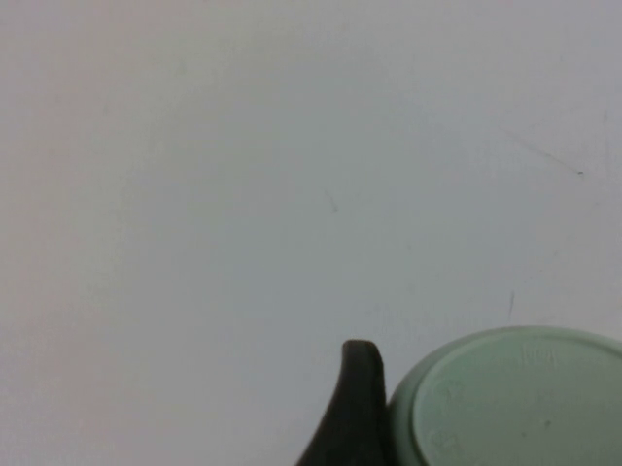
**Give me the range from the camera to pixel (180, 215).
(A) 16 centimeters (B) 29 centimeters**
B

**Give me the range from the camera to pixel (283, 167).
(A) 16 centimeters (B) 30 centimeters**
B

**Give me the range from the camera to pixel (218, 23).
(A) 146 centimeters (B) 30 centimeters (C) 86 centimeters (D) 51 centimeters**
B

